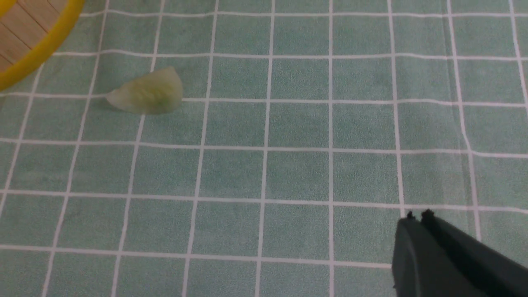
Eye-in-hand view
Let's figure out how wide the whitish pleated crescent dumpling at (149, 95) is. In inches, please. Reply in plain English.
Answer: Width-wise, the whitish pleated crescent dumpling at (149, 95) comes in at 1.1 inches.
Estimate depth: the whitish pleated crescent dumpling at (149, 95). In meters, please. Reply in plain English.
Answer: The camera sees the whitish pleated crescent dumpling at (149, 95) at a depth of 0.283 meters.
